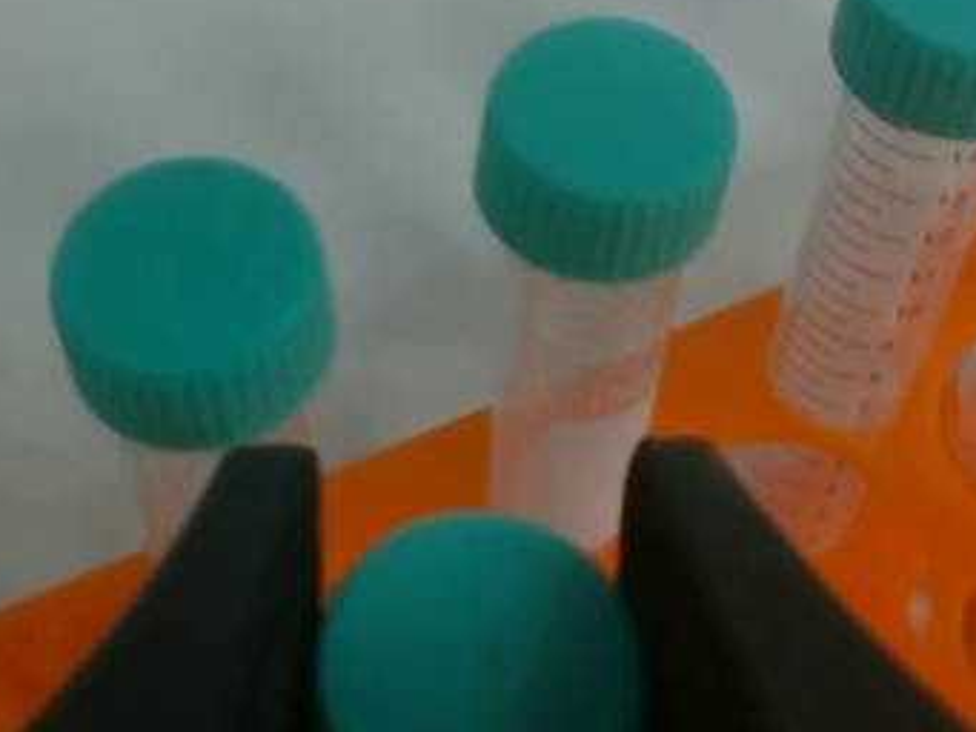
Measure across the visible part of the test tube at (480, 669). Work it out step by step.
True size ≈ 2.0 cm
Edge pixels: (316, 669), (639, 669)
Size in the image = 639 - 316 = 323 px
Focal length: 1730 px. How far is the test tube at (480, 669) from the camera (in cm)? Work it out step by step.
Depth = focal length * true size / size in the image = 1730 * 2.0 / 323 = 10.7 cm
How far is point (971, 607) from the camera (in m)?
0.192
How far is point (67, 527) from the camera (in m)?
0.246
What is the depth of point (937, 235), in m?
0.169
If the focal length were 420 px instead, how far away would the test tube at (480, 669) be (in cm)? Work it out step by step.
Depth = focal length * true size / size in the image = 420 * 2.0 / 323 = 2.6 cm
